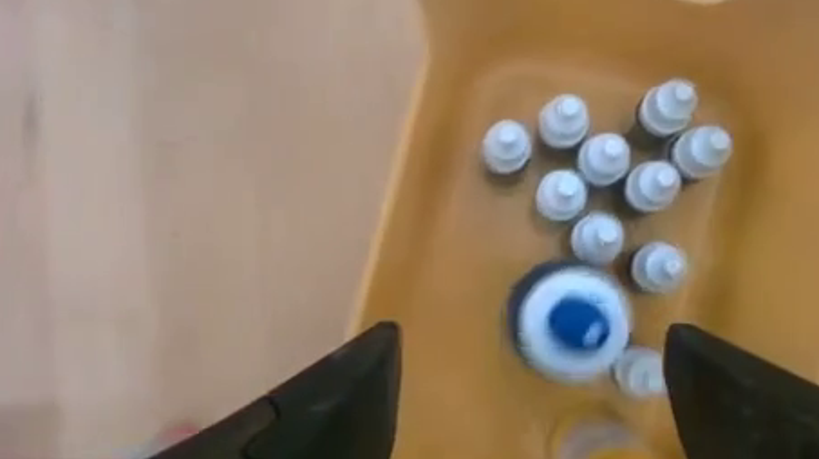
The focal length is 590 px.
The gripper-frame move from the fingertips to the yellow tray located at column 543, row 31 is 1.6 centimetres to the right, 6.1 centimetres up and 14.2 centimetres forward.
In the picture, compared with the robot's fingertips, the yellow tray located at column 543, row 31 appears higher.
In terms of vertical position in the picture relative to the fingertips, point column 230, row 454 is further down.
